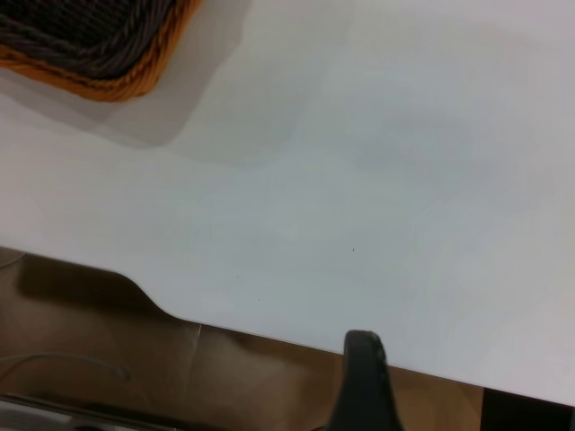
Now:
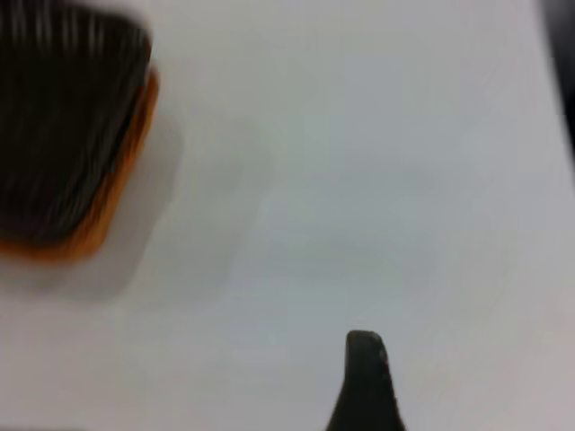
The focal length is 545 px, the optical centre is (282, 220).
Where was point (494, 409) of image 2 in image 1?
[528, 347]
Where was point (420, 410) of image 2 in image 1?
[452, 335]
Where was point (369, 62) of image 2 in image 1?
out of view
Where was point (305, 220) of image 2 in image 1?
[373, 115]
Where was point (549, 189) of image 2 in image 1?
out of view
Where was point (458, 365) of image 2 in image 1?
[502, 297]
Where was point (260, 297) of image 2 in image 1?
[309, 191]
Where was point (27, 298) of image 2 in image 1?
[68, 146]
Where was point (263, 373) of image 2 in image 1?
[299, 268]
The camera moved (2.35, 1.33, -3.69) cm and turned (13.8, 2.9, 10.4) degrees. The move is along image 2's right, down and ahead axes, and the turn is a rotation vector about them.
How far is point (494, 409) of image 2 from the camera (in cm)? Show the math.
Same point in image 1: (528, 347)
Lens distortion: small
With the camera's turn undone = (528, 347) rotated by (-13.8, -2.9, -10.4) degrees = (545, 442)
Parallax in x = 545 - 494 = 51 px
Pixels from centre = 545 - 282 = 263 px
Depth = (focal length · move right - pixels from centre · move ahead) / parallax = (545 · 2.35 - 263 · (-3.69)) / 51 = (1280.75 - (-970.47)) / 51 = 2251.22 / 51 = 44.1 cm
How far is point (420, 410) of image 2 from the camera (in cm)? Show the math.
Same point in image 1: (452, 335)
Lens distortion: small
With the camera's turn undone = (452, 335) rotated by (-13.8, -2.9, -10.4) degrees = (465, 445)
Parallax in x = 465 - 420 = 45 px
Pixels from centre = 465 - 282 = 183 px
Depth = (focal length · move right - pixels from centre · move ahead) / parallax = (545 · 2.35 - 183 · (-3.69)) / 45 = (1280.75 - (-675.27)) / 45 = 1956.02 / 45 = 43.5 cm
